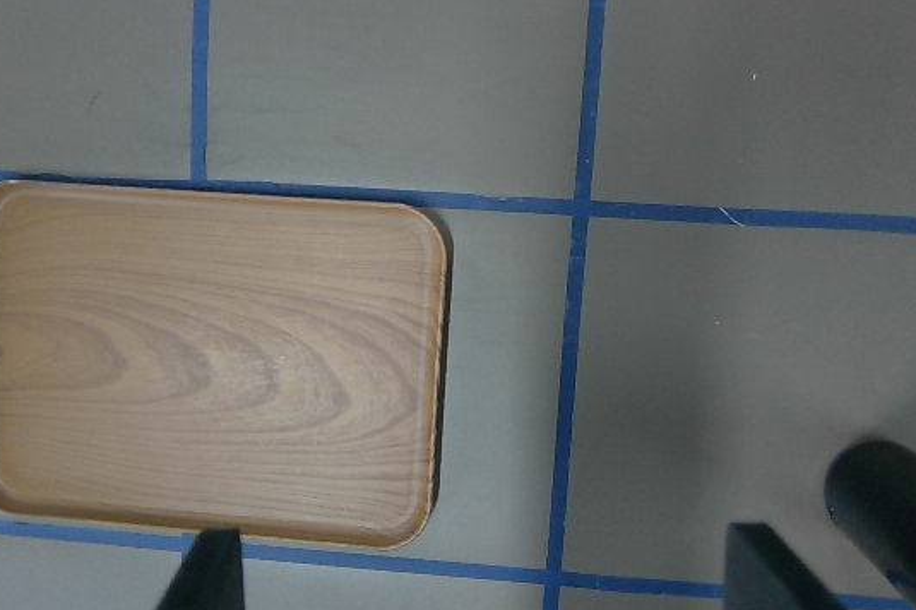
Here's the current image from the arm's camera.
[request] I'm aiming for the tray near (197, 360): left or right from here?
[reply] left
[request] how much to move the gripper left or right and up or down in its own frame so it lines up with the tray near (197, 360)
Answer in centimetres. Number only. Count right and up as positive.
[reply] [-15.8, -4.7]
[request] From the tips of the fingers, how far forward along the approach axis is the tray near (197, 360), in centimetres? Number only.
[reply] 35.4
